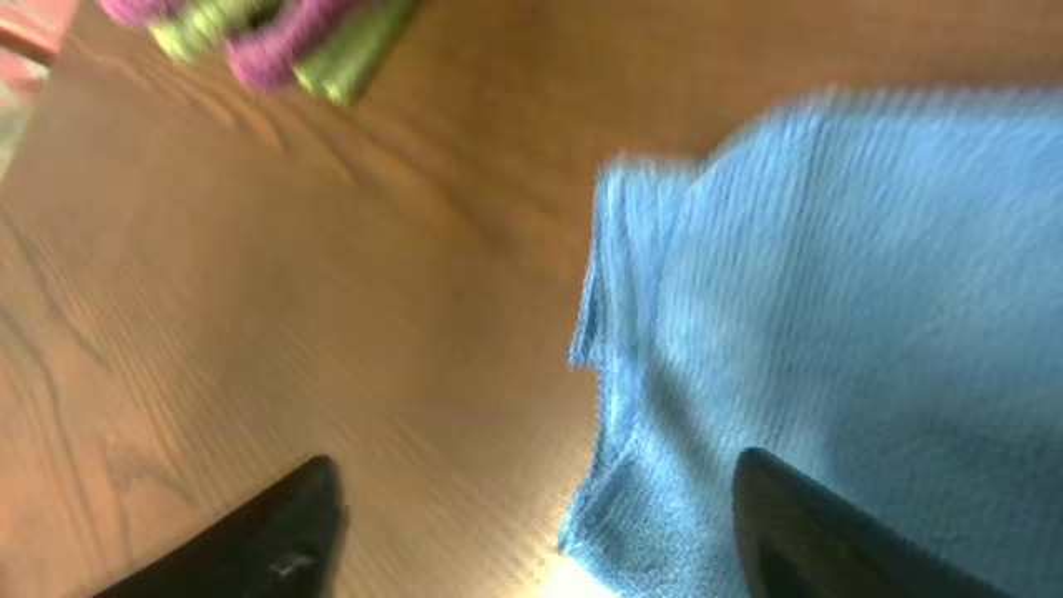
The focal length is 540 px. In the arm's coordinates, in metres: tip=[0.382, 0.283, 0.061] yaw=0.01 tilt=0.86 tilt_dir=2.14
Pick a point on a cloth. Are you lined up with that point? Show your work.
Cloth: at (821, 314)
Where the gripper would land if it went straight down: (641, 479)
Error right in the image ≈ 0.047 m
Error up in the image ≈ 0.038 m
Image right, in the arm's axes = (cos(yaw), sin(yaw)) = (cos(0.01), sin(0.01)) = (1.000, 0.010)
Image up, in the arm's axes = (-sin(yaw), cos(yaw)) = (-0.010, 1.000)
Move = error right × image right + error up × image up = 0.047 × (1.000, 0.010) + 0.038 × (-0.010, 1.000) = (0.047, 0.038) m
Goal = tip + move = (0.382, 0.283) + (0.047, 0.038) = (0.429, 0.321) m
Distance to move = √(0.047² + 0.038²) = 0.060 m
Lined up (within 0.02 m)? 0.060 ≥ 0.02, so no
